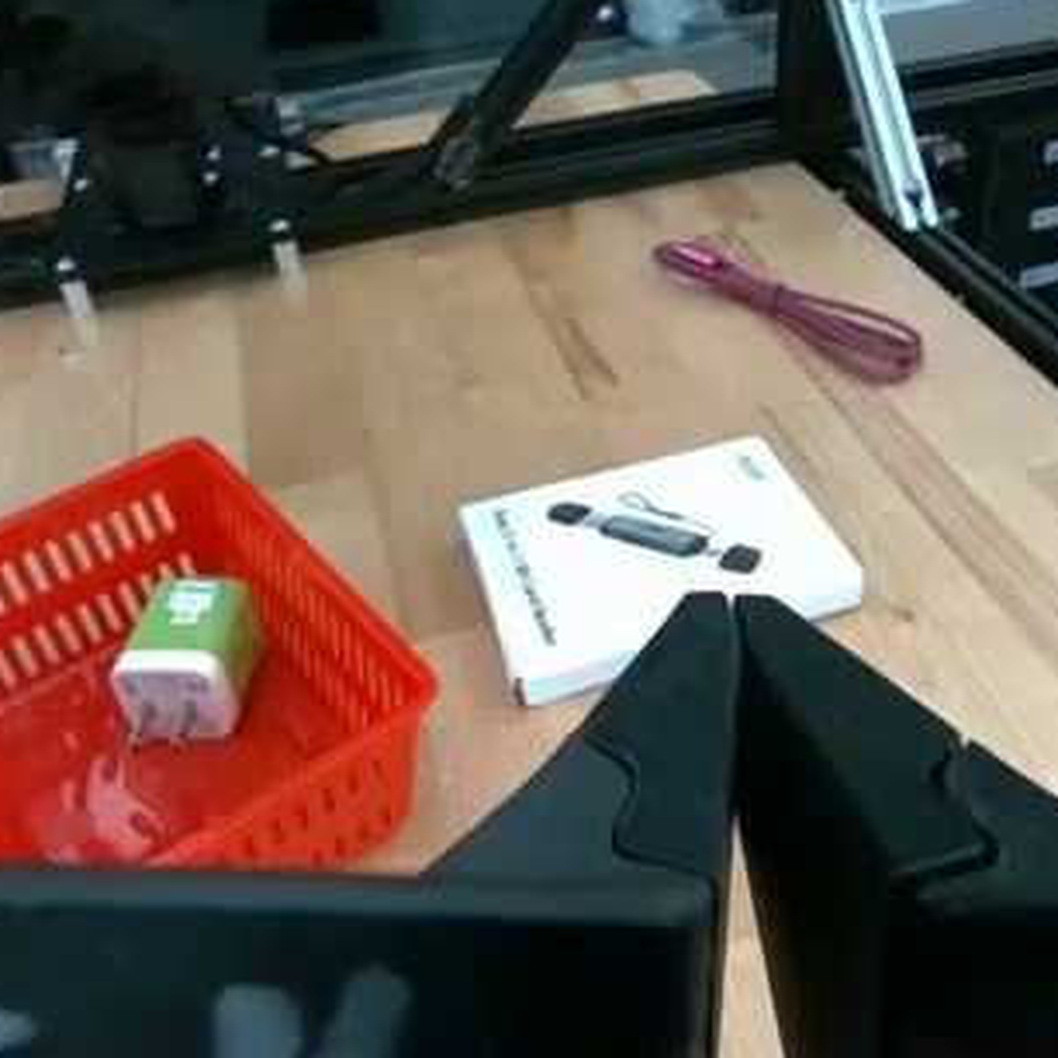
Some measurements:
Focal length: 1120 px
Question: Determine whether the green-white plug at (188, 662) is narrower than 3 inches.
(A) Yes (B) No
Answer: A

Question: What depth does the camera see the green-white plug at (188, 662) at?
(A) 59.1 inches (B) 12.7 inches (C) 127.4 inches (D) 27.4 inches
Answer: B

